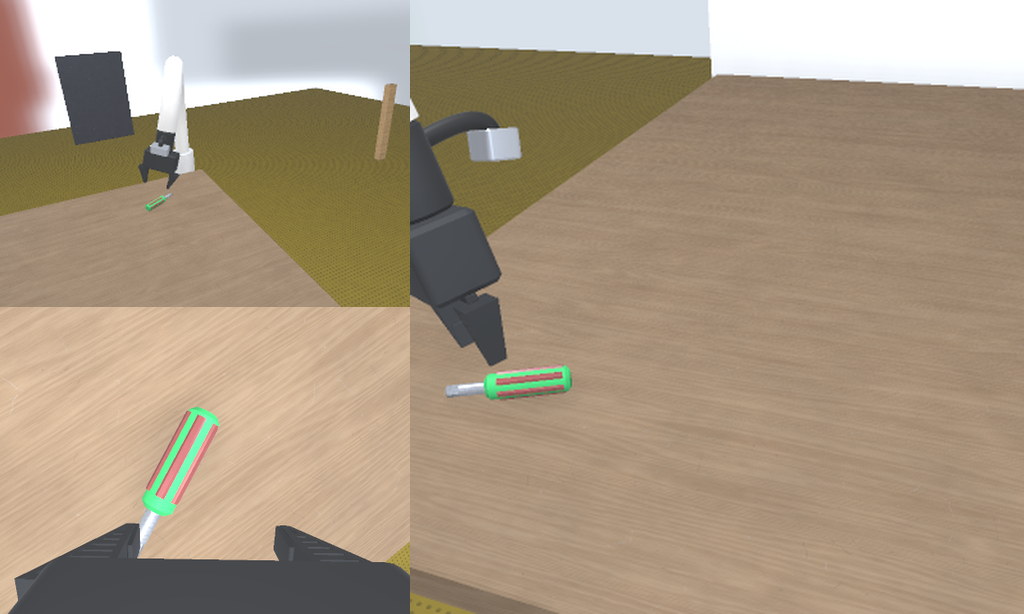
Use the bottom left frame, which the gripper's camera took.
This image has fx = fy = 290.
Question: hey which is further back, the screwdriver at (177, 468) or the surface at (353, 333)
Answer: The surface at (353, 333).

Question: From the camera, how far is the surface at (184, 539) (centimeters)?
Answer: ~19.7 cm.

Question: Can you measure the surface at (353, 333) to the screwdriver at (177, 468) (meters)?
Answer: ~0.166 m.

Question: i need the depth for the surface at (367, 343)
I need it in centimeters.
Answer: ~22.4 cm.

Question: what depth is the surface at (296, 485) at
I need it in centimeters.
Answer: ~22.0 cm.

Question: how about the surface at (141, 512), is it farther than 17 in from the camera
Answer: No.

